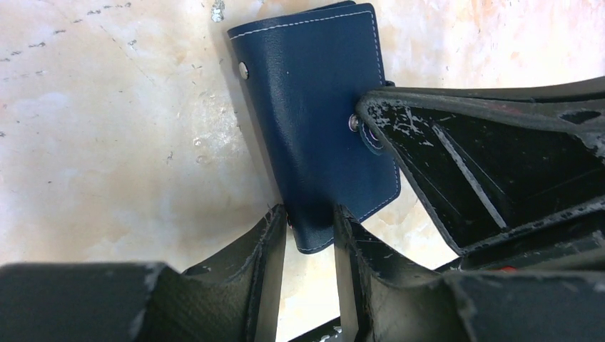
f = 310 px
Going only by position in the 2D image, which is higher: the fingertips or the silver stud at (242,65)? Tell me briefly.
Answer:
In the 2D image, the silver stud at (242,65) appears higher than the fingertips.
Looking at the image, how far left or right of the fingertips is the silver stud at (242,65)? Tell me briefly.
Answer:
Close to 26 mm left.
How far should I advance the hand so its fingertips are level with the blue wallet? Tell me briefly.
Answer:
41 mm.
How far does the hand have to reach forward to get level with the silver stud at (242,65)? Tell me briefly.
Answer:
29 mm more.
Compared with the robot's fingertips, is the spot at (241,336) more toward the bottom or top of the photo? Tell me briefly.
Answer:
The spot at (241,336) is nearer the bottom of the photo than the robot's fingertips.
